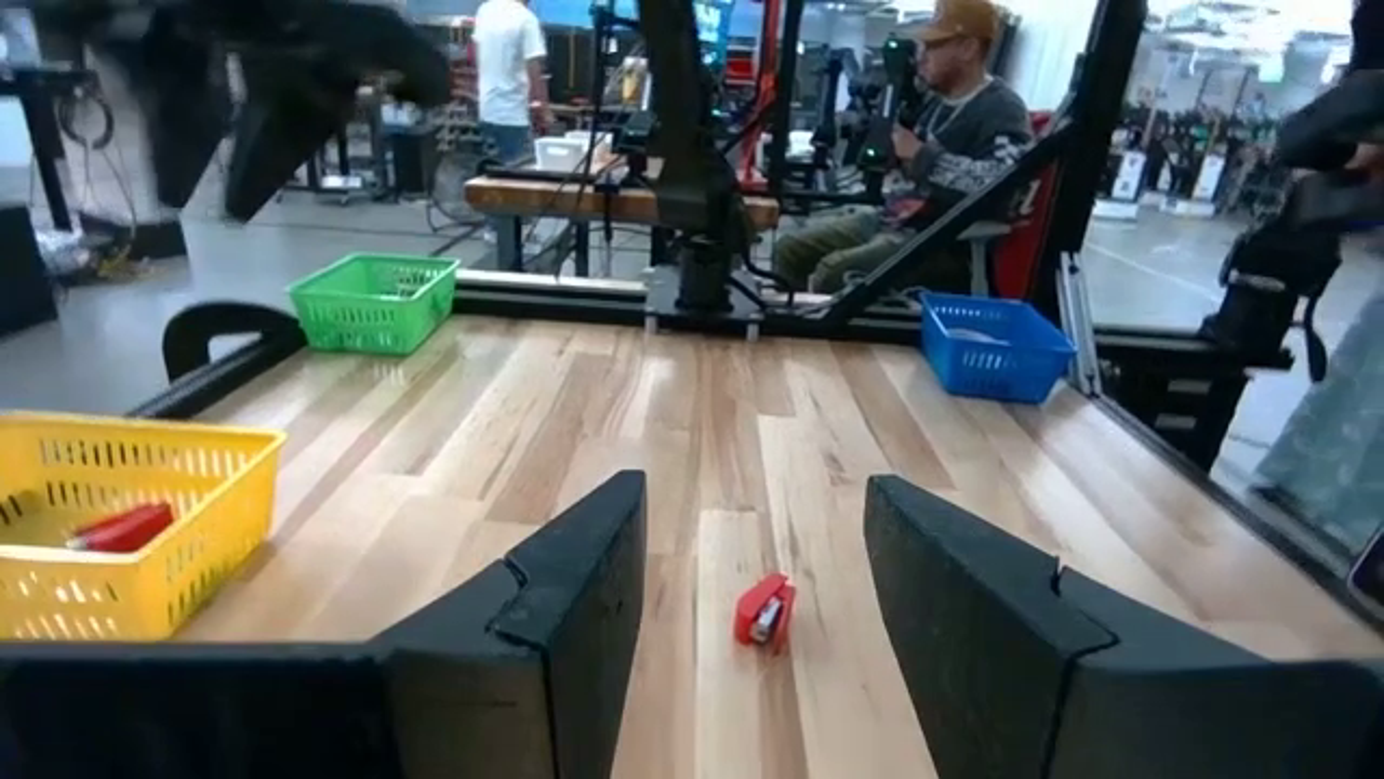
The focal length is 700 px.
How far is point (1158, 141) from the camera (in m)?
3.794
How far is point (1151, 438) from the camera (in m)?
0.575
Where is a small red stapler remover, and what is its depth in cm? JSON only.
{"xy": [766, 604], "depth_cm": 33.6}
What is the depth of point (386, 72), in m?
0.320
